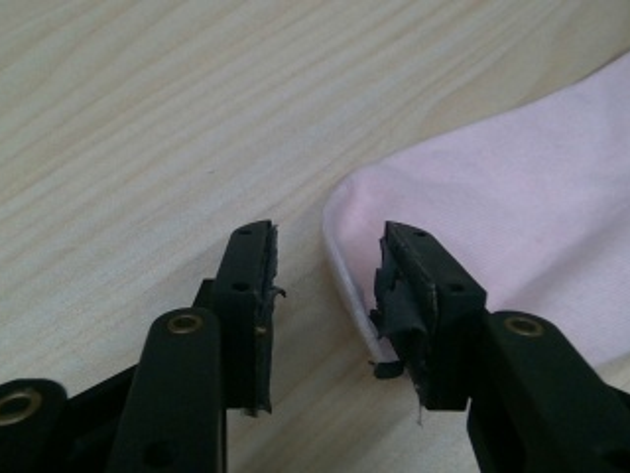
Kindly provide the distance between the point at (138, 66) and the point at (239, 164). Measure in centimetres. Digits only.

5.3

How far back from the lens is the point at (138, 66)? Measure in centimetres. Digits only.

14.5

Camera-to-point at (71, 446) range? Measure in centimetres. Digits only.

5.9

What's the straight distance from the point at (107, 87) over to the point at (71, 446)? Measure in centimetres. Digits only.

12.0

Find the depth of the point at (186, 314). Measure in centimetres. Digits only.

7.2

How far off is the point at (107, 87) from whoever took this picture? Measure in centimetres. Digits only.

14.1

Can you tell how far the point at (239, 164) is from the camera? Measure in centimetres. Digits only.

13.4

